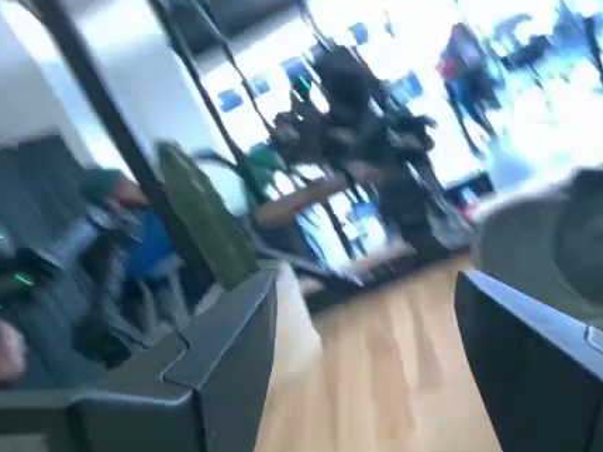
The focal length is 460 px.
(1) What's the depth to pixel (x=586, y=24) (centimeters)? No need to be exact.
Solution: ~339 centimeters
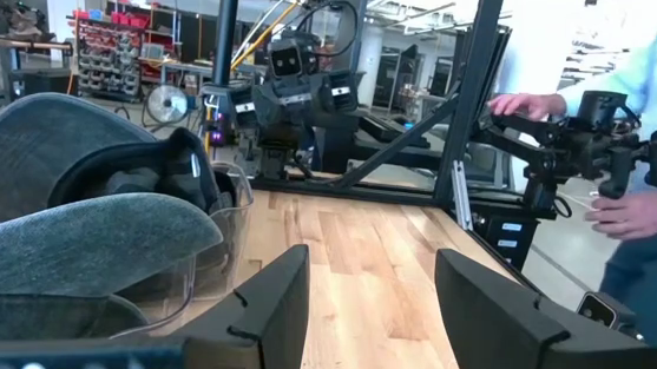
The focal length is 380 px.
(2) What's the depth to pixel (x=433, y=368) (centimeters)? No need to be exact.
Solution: ~34 centimeters
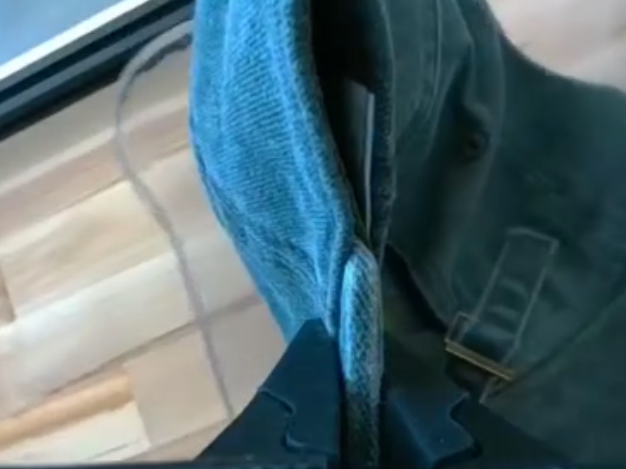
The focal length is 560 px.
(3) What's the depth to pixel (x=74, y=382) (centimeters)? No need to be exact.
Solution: ~30 centimeters
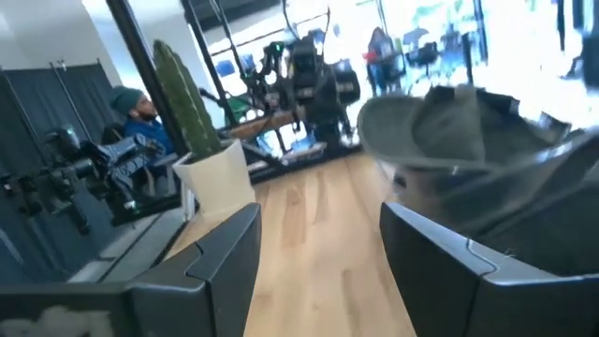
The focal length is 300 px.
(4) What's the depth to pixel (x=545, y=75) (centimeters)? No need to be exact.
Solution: ~346 centimeters
